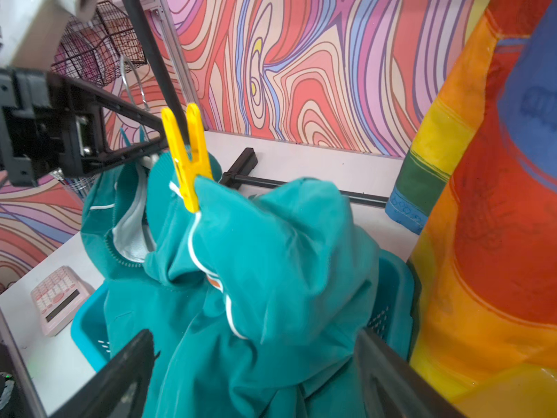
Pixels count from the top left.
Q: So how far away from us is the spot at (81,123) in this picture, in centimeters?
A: Roughly 15.8 cm from the viewpoint.
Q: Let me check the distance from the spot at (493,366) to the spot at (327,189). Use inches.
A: Straight line: 4.7 in.
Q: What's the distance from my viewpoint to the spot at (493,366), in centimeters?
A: It's 13.3 cm away.
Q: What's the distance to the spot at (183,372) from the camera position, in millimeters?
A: That's 136 mm.
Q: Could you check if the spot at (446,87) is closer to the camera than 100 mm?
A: Nope.
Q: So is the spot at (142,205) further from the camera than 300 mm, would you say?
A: Nope.
